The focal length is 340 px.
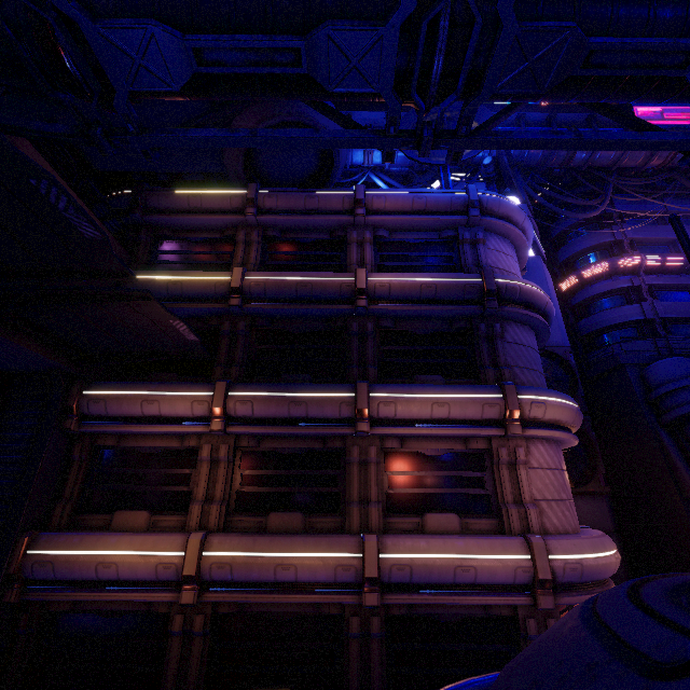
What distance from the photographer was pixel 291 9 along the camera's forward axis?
14.8 ft

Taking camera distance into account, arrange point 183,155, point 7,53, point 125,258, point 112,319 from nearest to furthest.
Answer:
point 7,53 < point 112,319 < point 125,258 < point 183,155

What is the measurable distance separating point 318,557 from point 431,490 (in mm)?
4272

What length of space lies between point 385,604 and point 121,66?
521 inches

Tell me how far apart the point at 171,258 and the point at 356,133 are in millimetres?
12974

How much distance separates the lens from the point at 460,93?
472 centimetres

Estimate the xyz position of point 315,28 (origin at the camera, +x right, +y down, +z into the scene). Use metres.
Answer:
(-0.36, -3.86, 4.21)

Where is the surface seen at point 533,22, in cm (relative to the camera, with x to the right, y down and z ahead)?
(223, -382, 409)

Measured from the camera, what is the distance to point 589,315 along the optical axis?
2992cm

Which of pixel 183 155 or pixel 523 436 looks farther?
pixel 183 155

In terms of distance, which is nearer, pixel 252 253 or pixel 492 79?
pixel 492 79

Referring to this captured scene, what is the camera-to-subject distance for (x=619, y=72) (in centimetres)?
455

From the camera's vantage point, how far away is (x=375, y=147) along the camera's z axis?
5.43 meters

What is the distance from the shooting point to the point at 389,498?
1159 cm

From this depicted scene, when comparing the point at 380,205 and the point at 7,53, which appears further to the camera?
the point at 380,205

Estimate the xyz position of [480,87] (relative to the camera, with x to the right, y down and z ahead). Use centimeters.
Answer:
(185, -352, 472)

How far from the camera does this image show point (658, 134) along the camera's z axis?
5320mm

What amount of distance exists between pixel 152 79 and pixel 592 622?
7.09 metres

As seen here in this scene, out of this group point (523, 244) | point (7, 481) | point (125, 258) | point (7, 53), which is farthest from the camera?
point (523, 244)

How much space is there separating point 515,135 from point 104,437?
14462mm

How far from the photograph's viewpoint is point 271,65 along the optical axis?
14.9 feet

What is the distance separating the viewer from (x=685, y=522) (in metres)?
16.4

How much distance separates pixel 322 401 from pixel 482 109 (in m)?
17.1
